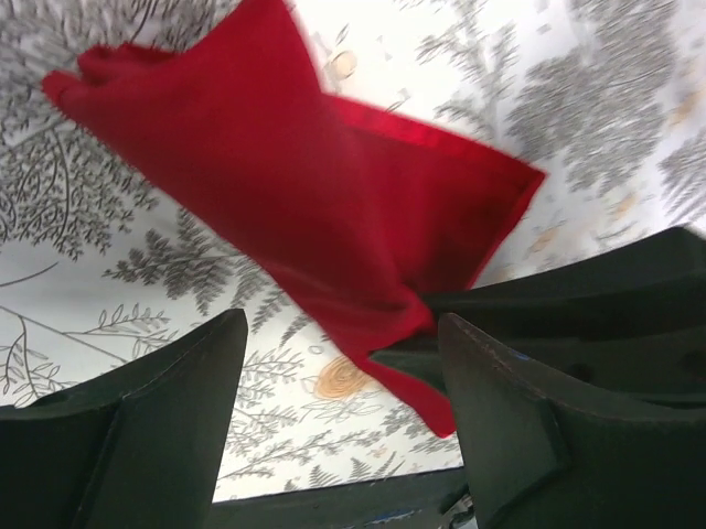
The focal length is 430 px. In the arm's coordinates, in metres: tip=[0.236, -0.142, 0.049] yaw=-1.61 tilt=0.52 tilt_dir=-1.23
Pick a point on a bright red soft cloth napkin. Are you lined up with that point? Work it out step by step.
Bright red soft cloth napkin: pixel (368, 208)
Where the gripper would land: (317, 289)
Offset right in the picture ≈ 0.020 m
Offset up in the picture ≈ 0.031 m
Picture right, in the arm's axes = (cos(yaw), sin(yaw)) = (cos(-1.61), sin(-1.61)) = (-0.039, -0.999)
Picture up, in the arm's axes = (-sin(yaw), cos(yaw)) = (0.999, -0.039)
Move = offset right · picture right + offset up · picture up = 0.020 · (-0.039, -0.999) + 0.031 · (0.999, -0.039) = (0.030, -0.021) m
Target = tip + move = (0.236, -0.142) + (0.030, -0.021) = (0.266, -0.163) m
Length of the move = √(0.030² + (-0.021)²) = 0.037 m
Lined up (within 0.02 m)? 0.037 ≥ 0.02, so no
